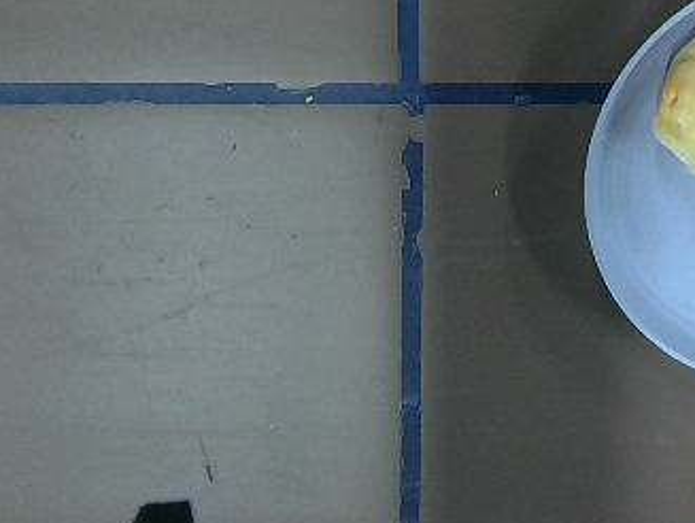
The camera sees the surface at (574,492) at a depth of 517 mm.
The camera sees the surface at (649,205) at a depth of 461 mm.
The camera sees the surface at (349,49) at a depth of 451 mm.
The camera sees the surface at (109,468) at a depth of 521 mm.
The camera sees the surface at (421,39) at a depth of 448 mm.
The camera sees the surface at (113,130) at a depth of 467 mm.
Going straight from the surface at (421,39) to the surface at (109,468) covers 268 mm.
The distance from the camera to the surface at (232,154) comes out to 468 mm.
